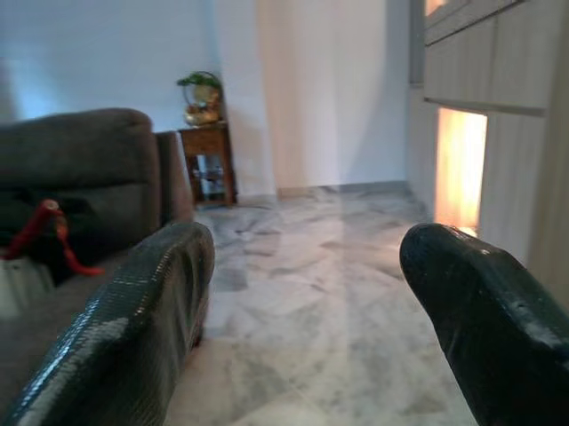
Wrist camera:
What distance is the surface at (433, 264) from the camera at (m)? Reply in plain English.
The distance between the lens and the surface at (433, 264) is 0.087 m.

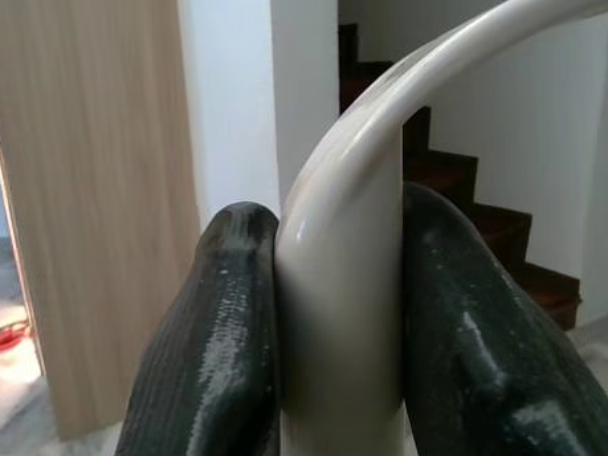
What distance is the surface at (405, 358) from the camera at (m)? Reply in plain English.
The distance between the lens and the surface at (405, 358) is 0.078 m.

